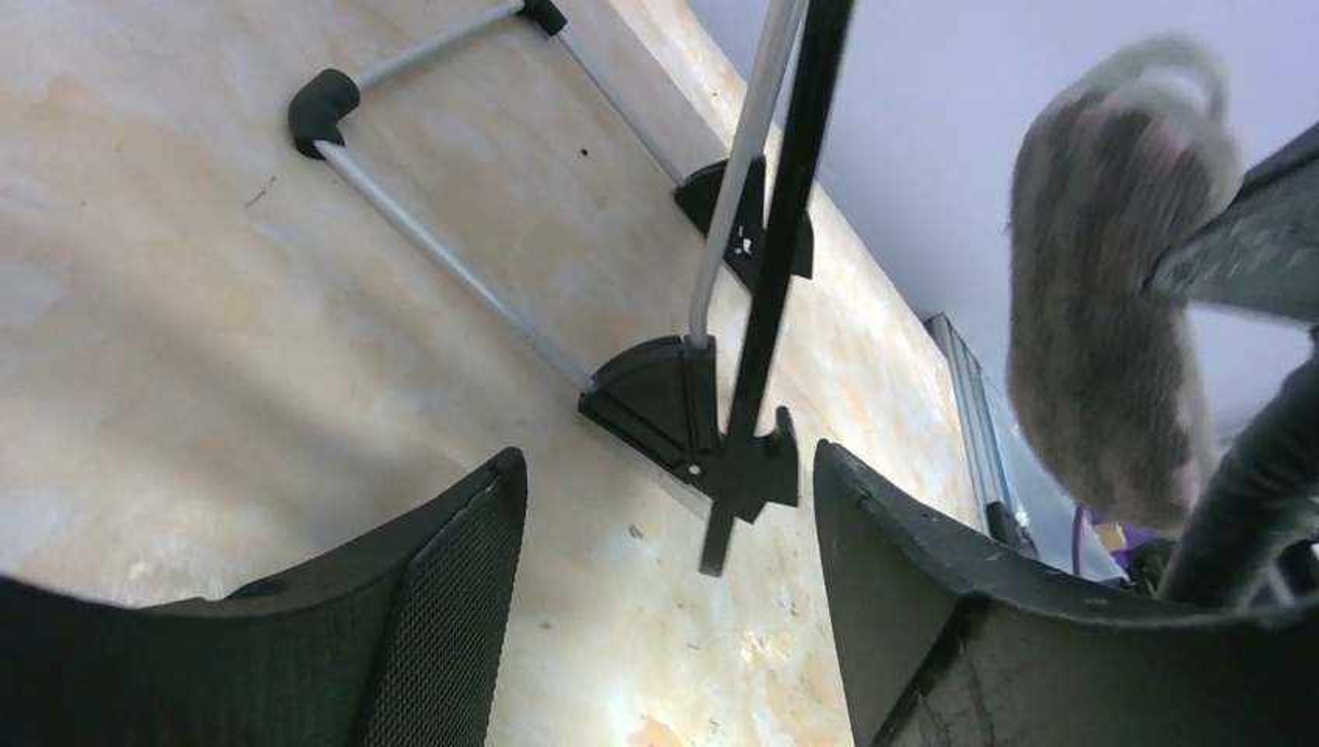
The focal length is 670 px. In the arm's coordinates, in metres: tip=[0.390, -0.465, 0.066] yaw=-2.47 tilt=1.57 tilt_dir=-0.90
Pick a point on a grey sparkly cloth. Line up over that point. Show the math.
Grey sparkly cloth: pixel (1128, 162)
Going straight down, the gripper lands at: (670, 460)
Offset right in the picture ≈ 0.062 m
Offset up in the picture ≈ 0.071 m
Picture right, in the arm's axes = (cos(yaw), sin(yaw)) = (cos(-2.47), sin(-2.47)) = (-0.783, -0.622)
Picture up, in the arm's axes = (-sin(yaw), cos(yaw)) = (0.622, -0.783)
Move = offset right × picture right + offset up × picture up = 0.062 × (-0.783, -0.622) + 0.071 × (0.622, -0.783) = (-0.004, -0.094) m
New position = tip + move = (0.390, -0.465) + (-0.004, -0.094) = (0.386, -0.559) m
Distance to move = √((-0.004)² + (-0.094)²) = 0.094 m
Lined up to begin with (within 0.02 m)? 0.094 ≥ 0.02, so no
